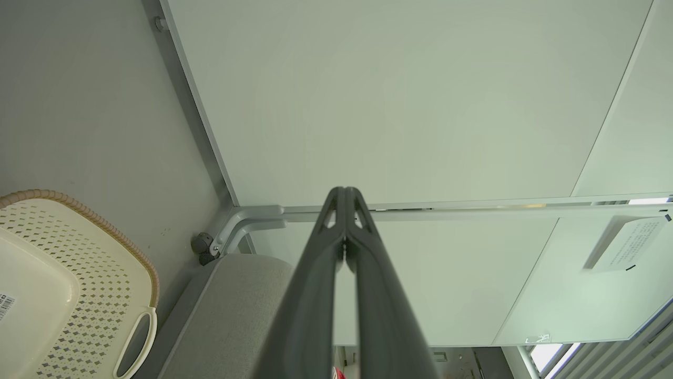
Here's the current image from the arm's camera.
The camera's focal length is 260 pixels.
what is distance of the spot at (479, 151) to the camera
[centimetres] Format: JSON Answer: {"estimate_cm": 76.2}
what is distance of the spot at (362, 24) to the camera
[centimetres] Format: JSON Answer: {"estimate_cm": 59.6}
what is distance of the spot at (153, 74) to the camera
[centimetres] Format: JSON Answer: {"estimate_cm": 64.7}
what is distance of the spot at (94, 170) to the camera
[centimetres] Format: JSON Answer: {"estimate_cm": 49.2}
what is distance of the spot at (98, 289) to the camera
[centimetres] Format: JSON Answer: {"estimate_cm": 43.9}
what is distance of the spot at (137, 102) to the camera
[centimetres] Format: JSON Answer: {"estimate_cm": 59.5}
